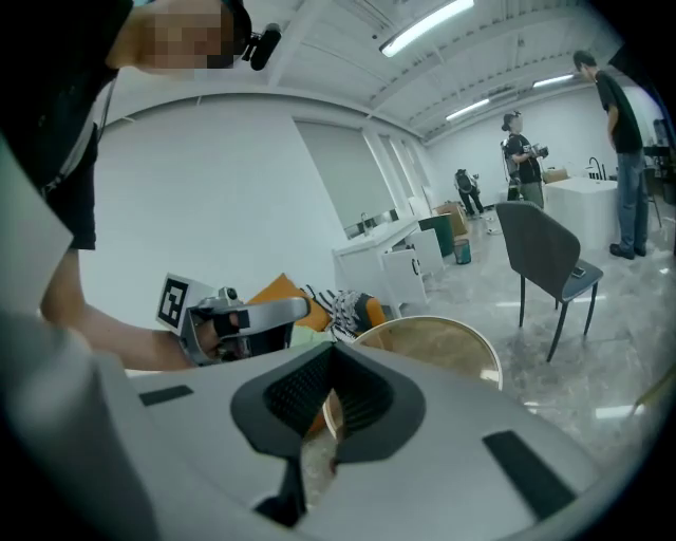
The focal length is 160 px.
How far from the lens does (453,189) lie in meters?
3.732

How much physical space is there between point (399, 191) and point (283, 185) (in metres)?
2.034

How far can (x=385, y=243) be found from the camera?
125.0cm

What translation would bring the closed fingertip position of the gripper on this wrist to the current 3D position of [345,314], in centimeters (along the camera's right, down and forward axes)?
(5.7, 24.3, 85.8)

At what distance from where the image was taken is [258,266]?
114.1 cm

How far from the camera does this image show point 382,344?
727 mm

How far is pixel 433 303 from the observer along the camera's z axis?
135.0 centimetres

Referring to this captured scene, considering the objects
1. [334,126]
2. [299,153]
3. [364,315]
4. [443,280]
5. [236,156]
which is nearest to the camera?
[364,315]

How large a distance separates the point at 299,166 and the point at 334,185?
0.540 meters

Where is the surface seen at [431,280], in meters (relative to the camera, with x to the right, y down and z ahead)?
(1.104, 0.168, 1.733)

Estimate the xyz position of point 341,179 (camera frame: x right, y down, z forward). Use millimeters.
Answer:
(51, -1130, 1929)

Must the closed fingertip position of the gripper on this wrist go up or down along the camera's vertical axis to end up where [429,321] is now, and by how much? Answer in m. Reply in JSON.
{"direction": "down", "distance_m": 0.194}

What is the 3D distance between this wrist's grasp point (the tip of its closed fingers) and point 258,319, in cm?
8.3

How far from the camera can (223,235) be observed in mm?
1008

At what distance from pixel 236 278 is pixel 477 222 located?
4369 millimetres

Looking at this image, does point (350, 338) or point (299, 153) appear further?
point (299, 153)

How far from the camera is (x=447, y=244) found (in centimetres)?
202.4

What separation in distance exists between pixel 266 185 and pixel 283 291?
2.954 ft

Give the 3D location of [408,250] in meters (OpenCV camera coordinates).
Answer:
(0.477, -0.104, 1.032)

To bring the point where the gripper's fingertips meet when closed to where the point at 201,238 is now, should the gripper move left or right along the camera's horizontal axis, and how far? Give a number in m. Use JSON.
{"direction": "left", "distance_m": 0.946}

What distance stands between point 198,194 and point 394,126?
4001mm

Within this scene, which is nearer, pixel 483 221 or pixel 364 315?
pixel 364 315

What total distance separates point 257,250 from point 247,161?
80.1 centimetres

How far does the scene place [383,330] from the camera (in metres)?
0.744

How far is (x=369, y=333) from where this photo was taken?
0.745 meters

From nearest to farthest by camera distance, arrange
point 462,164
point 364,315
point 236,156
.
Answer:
point 364,315, point 236,156, point 462,164

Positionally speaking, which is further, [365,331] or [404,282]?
[404,282]
